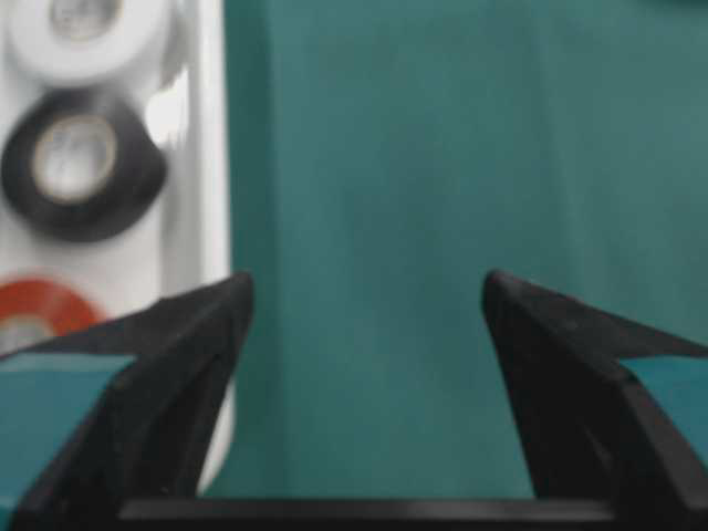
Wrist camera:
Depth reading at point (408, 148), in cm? Close to 31.4 cm.
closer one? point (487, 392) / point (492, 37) The nearer one is point (487, 392).
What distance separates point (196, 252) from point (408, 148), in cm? approx 10.5 cm
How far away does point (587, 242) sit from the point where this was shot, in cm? Point (587, 242) sits about 29.3 cm away.
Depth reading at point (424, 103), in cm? 32.0 cm from the camera.
